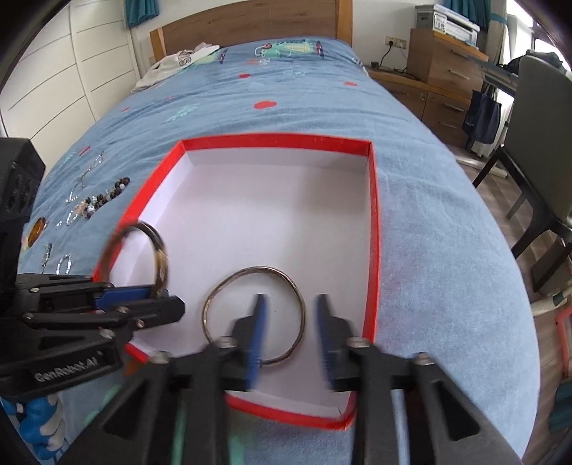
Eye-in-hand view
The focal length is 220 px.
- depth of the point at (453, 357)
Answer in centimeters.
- 10.2 cm
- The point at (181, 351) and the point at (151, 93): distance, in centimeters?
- 108.6 cm
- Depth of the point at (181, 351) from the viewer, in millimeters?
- 124 mm
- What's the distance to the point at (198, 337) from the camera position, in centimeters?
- 12.9 cm
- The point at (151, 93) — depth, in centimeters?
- 67.1 cm
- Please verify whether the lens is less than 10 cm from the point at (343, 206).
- no
